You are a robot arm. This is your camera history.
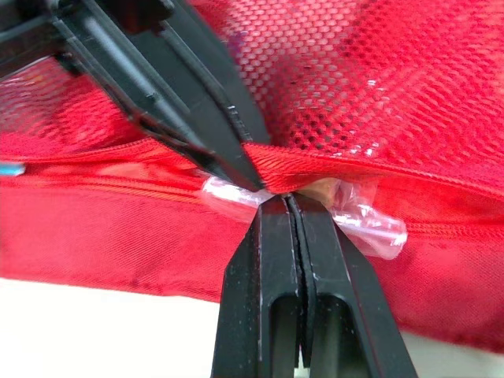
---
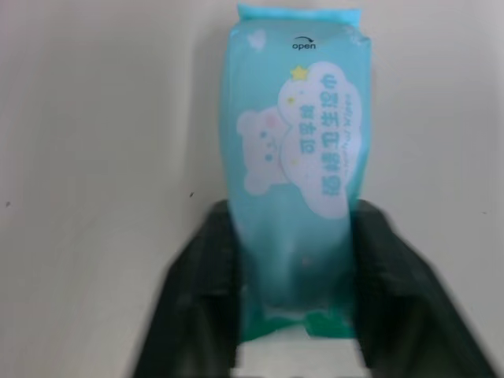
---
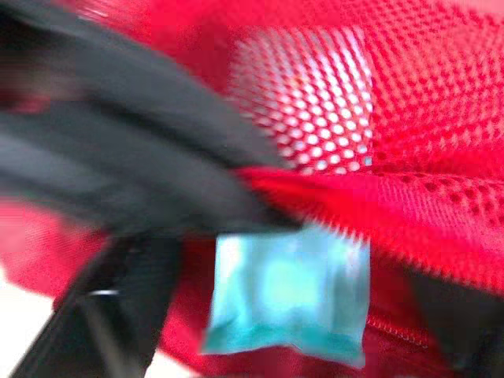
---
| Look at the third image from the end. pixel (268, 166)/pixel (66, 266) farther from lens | pixel (66, 266) |
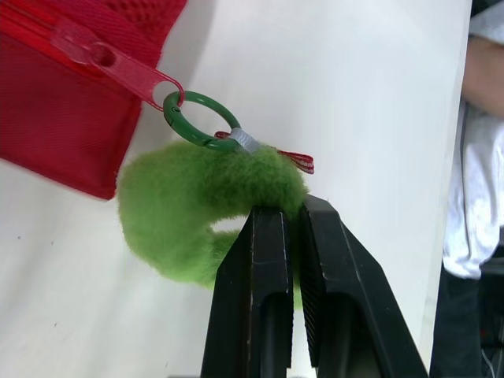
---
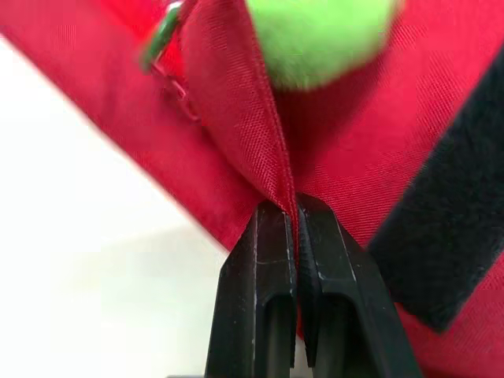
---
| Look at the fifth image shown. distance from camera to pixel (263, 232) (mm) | 69 |
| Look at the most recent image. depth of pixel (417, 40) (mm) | 98 |
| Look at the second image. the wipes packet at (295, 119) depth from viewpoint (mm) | 77 |
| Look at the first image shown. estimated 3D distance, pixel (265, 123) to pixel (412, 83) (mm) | 53 |
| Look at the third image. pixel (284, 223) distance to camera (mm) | 73 |
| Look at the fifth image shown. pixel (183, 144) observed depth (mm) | 113 |
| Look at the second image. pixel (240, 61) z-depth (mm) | 82 |
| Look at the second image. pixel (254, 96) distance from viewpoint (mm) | 79 |
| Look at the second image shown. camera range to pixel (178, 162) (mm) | 110 |
